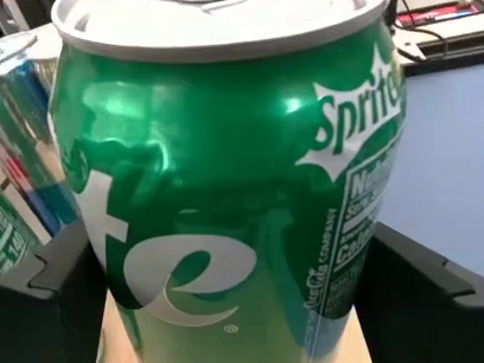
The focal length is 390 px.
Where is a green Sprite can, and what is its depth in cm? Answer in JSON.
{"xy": [227, 108], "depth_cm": 5.6}
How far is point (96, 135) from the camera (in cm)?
6.2
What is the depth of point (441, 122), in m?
0.47
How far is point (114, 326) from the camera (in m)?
0.20
